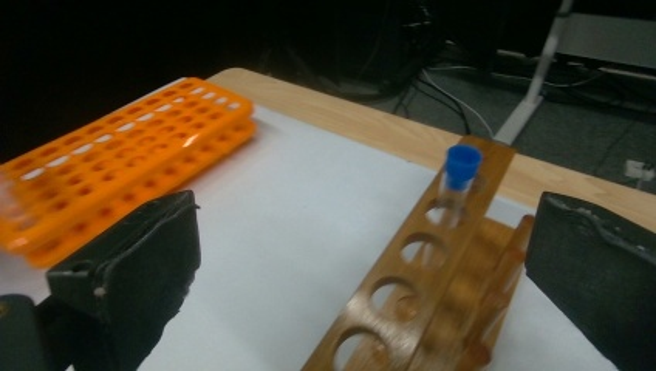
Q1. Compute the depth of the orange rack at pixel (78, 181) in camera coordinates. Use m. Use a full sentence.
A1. The depth of the orange rack at pixel (78, 181) is 0.297 metres.

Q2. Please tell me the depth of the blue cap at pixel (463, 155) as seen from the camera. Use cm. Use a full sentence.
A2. In this image, the depth of the blue cap at pixel (463, 155) is roughly 16.4 centimetres.

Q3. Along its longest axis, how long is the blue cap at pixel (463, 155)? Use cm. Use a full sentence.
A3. The physical length of the blue cap at pixel (463, 155) comes to roughly 2.2 centimetres.

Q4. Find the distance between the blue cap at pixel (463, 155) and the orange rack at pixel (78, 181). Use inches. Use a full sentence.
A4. The Euclidean distance from the blue cap at pixel (463, 155) to the orange rack at pixel (78, 181) measures 12.5 inches.

